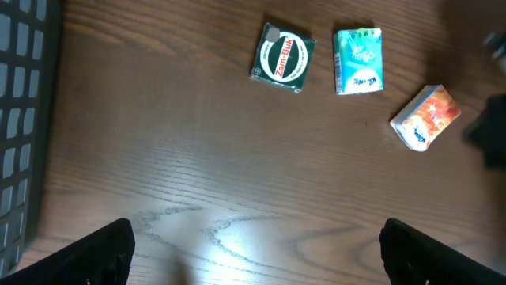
1. Does a 90 mm opening suffice to grasp the teal pouch at [357, 43] across its width? Write 1 for yes and 0 for no.
1
2. What depth would a depth sensor at the camera report for the teal pouch at [357, 43]? Roughly is fine.
298 mm
